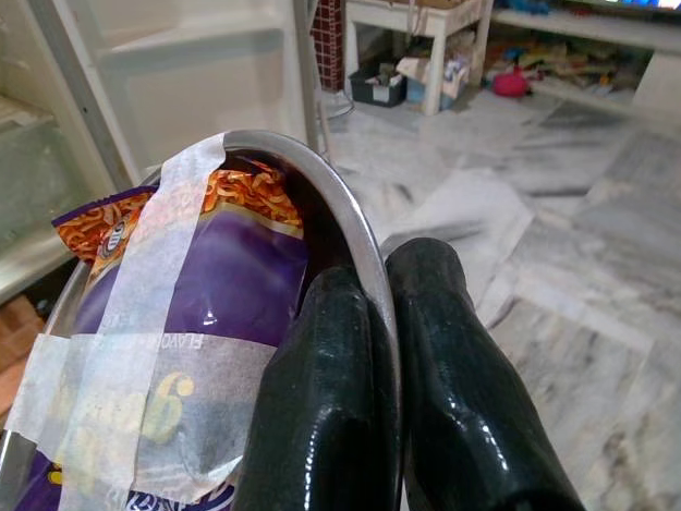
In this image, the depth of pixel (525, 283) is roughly 108.5 centimetres.
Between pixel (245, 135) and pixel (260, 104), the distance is 81.1 centimetres.
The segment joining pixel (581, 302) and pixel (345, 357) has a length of 114.1 centimetres.
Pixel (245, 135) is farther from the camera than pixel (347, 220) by 3.0 centimetres.
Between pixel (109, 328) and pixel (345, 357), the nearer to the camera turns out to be pixel (345, 357).
